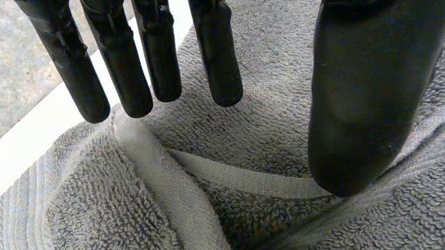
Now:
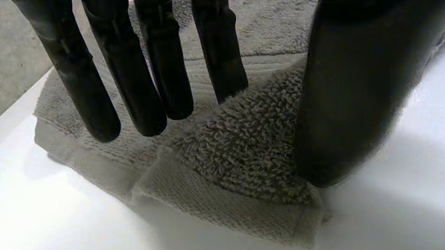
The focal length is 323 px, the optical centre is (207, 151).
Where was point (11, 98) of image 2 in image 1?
[6, 127]
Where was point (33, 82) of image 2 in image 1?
[26, 112]
